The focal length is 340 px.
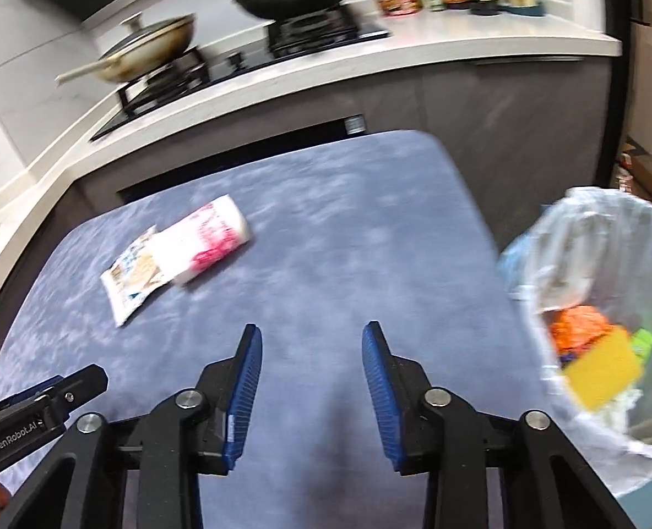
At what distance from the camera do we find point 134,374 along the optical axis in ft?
0.850

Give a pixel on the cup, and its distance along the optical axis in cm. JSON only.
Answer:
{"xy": [205, 241], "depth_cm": 29.5}

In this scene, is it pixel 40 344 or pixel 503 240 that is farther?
pixel 503 240

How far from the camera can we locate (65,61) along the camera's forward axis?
0.702 meters

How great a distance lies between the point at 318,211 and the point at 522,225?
0.738 metres

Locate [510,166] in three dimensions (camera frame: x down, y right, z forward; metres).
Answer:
(-0.224, 0.433, 0.692)

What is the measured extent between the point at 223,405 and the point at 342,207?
28.0 centimetres

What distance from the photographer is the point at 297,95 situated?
1.874ft

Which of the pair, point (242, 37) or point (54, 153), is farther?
point (242, 37)

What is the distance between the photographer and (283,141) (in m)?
0.641

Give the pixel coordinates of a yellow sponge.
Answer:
(602,373)

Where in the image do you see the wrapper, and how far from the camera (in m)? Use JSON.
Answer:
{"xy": [136, 277], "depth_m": 0.324}

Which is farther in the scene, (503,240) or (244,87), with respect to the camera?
(503,240)

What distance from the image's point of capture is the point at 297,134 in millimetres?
632

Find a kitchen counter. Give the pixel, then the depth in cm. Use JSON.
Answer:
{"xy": [420, 46], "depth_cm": 49.4}

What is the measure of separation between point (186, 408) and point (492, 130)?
2.454ft

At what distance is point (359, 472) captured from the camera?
17.1cm

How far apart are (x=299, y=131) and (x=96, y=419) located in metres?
0.640

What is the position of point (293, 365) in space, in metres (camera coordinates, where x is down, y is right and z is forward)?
(0.071, -0.022, 0.233)

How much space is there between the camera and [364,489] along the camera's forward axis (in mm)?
163

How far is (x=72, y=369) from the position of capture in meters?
0.282
